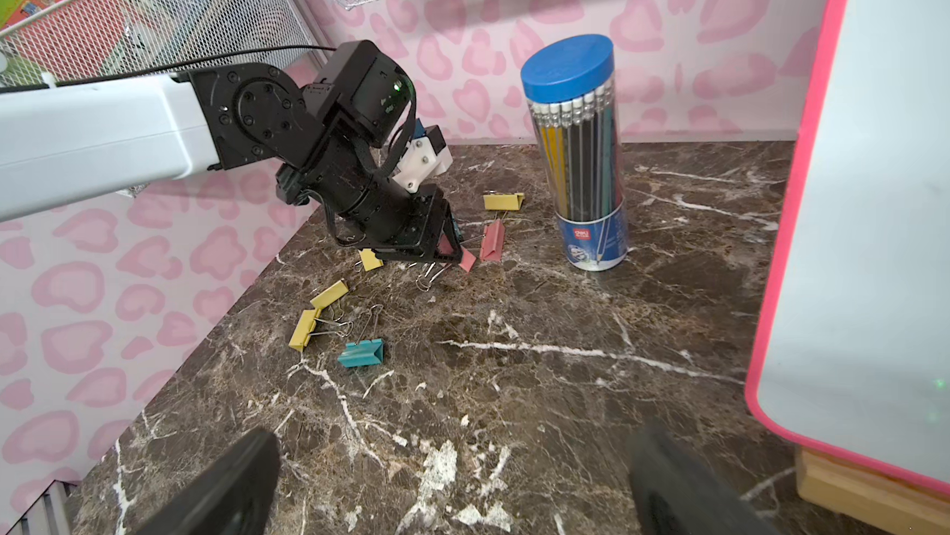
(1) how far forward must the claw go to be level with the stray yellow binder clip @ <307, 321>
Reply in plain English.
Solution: The axial distance from the jaws to the stray yellow binder clip @ <307, 321> is 12.9 in.
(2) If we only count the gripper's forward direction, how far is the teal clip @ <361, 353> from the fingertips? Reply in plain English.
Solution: Along the tool axis, the teal clip @ <361, 353> sits beyond the tool tip by 10.2 in.
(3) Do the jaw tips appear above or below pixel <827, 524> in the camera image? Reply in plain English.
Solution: The jaw tips appear above pixel <827, 524> in the camera image.
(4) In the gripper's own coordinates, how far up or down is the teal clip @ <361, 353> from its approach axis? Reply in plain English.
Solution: The gripper's vertical error to the teal clip @ <361, 353>, expressed in its own frame, is 8.2 in down.
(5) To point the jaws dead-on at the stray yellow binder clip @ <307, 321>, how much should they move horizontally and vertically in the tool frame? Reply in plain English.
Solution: The in-plane displacement from the gripper axis to the stray yellow binder clip @ <307, 321> amounts to 7.5 in left and 8.7 in down.
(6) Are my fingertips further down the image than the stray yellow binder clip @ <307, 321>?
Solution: Yes.
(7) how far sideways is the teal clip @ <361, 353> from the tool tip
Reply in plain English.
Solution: The left-right offset of the teal clip @ <361, 353> with respect to the end effector is 4.0 in left.
